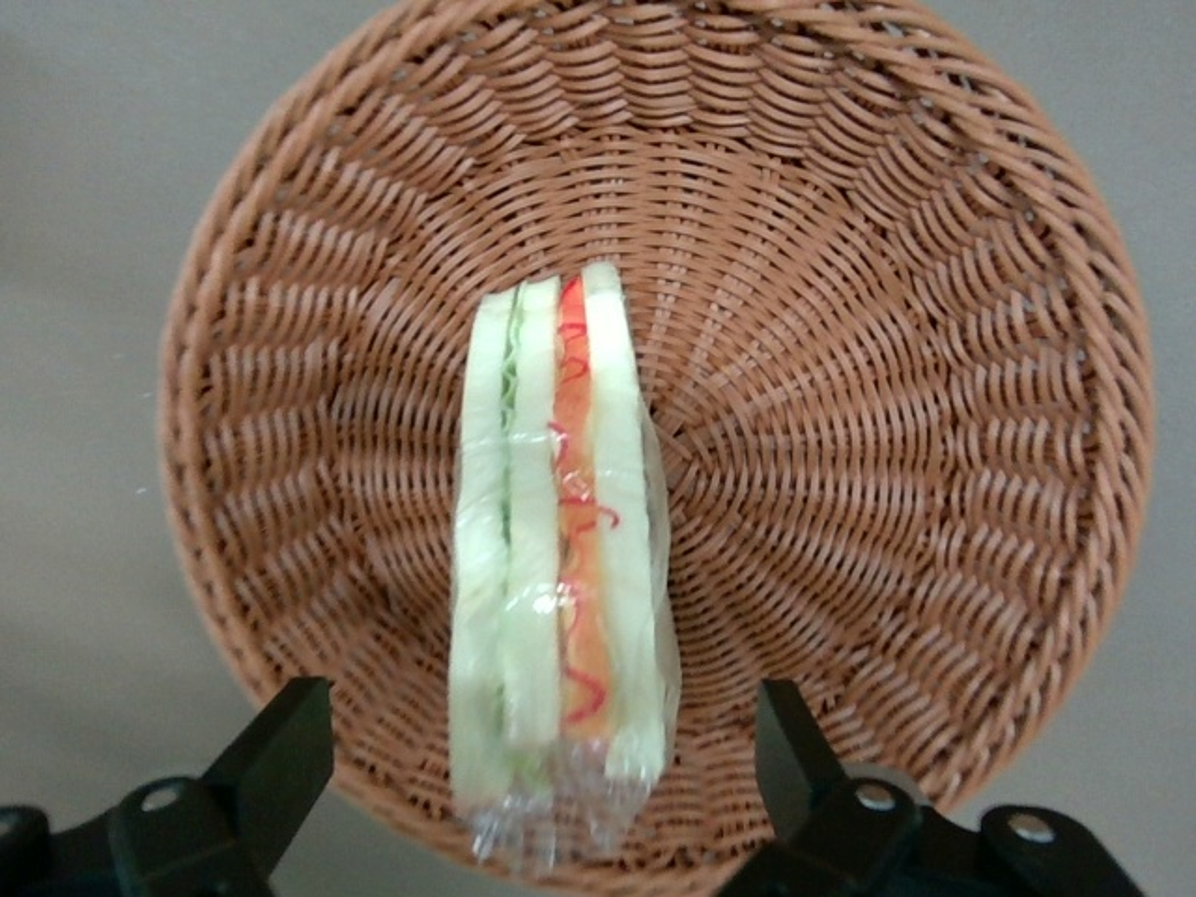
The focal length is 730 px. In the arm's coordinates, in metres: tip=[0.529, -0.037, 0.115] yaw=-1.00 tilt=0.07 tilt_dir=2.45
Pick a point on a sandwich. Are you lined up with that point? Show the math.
Sandwich: at (559, 559)
Going straight down, the gripper lands at: (549, 690)
Gap right in the picture ≈ 0.001 m
Gap up in the picture ≈ 0.026 m
Picture right, in the arm's axes = (cos(yaw), sin(yaw)) = (cos(-1.00), sin(-1.00)) = (0.540, -0.841)
Picture up, in the arm's axes = (-sin(yaw), cos(yaw)) = (0.841, 0.540)
Move = gap right * picture right + gap up * picture up = 0.001 * (0.540, -0.841) + 0.026 * (0.841, 0.540) = (0.022, 0.013) m
New position = tip + move = (0.529, -0.037) + (0.022, 0.013) = (0.551, -0.024) m
Distance to move = sqrt(0.022^2 + 0.013^2) = 0.026 m
Lined up (within 0.02 m)? 0.026 >= 0.02, so no
